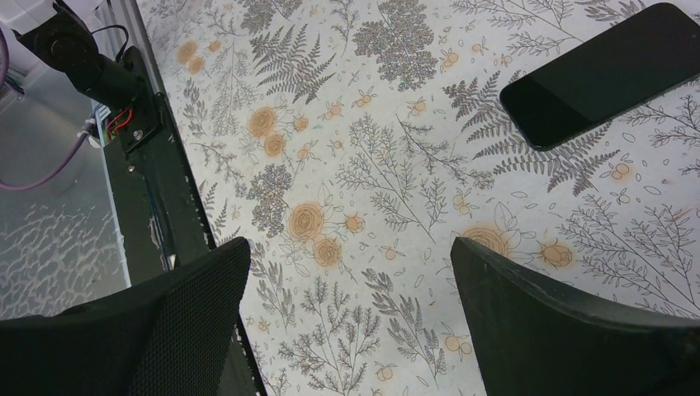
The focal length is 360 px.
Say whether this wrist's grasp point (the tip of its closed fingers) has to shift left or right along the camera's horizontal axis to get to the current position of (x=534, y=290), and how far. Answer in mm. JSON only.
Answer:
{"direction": "right", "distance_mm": 46}

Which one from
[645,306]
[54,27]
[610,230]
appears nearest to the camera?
[645,306]

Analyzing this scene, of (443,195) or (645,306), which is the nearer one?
(645,306)

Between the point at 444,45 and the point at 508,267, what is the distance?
1.051ft

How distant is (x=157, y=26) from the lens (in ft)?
1.928

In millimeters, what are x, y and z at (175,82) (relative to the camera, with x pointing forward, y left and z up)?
(523, 262, 176)

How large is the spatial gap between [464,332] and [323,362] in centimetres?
12.7

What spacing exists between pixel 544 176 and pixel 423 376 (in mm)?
191

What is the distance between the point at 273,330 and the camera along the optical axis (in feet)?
1.139

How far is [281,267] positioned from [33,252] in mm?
443

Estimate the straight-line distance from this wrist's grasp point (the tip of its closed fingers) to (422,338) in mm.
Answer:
182

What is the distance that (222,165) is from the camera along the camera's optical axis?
1.433 feet

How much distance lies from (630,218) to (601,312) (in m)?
0.246

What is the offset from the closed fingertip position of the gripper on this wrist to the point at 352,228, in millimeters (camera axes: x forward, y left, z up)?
(197, 0, -8)

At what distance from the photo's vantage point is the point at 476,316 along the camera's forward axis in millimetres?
123

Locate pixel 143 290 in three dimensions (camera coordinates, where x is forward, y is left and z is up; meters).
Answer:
(0.090, 0.053, -0.023)

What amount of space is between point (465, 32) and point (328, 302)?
0.302 meters

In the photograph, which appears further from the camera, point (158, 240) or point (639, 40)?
point (158, 240)

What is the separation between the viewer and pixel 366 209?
0.347 meters

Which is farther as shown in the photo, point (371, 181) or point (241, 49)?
point (241, 49)

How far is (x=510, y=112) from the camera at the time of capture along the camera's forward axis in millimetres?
316

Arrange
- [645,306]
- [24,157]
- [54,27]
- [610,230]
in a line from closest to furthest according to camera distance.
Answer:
1. [645,306]
2. [610,230]
3. [54,27]
4. [24,157]

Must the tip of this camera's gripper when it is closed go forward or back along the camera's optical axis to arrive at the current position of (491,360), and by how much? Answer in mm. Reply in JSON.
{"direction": "back", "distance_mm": 39}

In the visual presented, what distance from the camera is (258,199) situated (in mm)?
401

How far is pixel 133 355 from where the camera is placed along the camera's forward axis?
0.072 meters

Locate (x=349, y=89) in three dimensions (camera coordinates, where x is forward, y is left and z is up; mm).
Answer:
(397, 4, 125)

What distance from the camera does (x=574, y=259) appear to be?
0.269m
